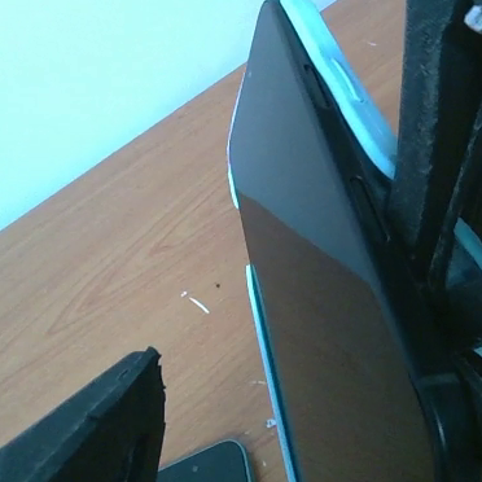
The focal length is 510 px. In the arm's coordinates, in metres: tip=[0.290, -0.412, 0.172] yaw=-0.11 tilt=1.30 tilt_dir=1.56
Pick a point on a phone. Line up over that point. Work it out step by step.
Phone: pixel (213, 478)
Where the gripper would land: (336, 433)
Gap right in the picture ~ -0.103 m
Gap up in the picture ~ 0.047 m (as if seen from straight overhead; perspective puts the point's pixel below the landing spot)
Picture right, in the arm's axes = (cos(yaw), sin(yaw)) = (cos(-0.11), sin(-0.11)) = (0.994, -0.110)
Picture up, in the arm's axes = (-sin(yaw), cos(yaw)) = (0.110, 0.994)
Move = gap right * picture right + gap up * picture up = -0.103 * (0.994, -0.110) + 0.047 * (0.110, 0.994) = (-0.097, 0.058) m
Goal = tip + move = (0.290, -0.412) + (-0.097, 0.058) = (0.193, -0.354) m
Distance to move = sqrt((-0.097)**2 + 0.058**2) = 0.113 m
Lined up before the move (within 0.02 m)? 0.113 >= 0.02, so no
